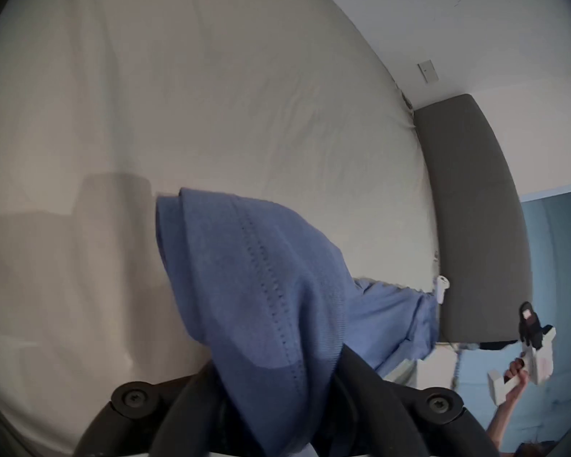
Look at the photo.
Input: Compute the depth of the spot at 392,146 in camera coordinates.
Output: 493 mm
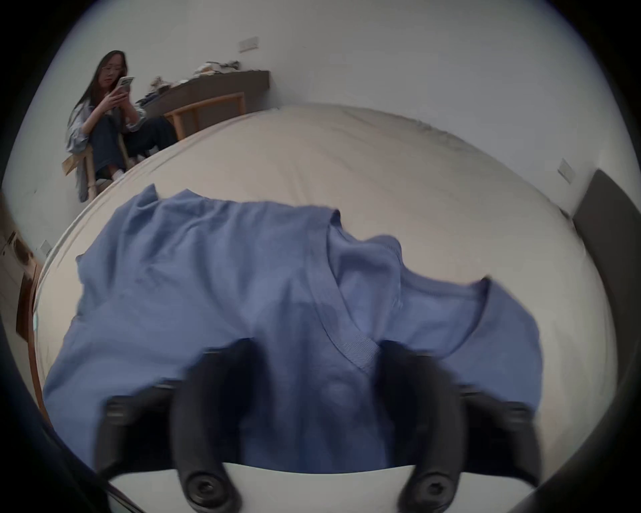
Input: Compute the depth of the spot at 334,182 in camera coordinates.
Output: 255 mm
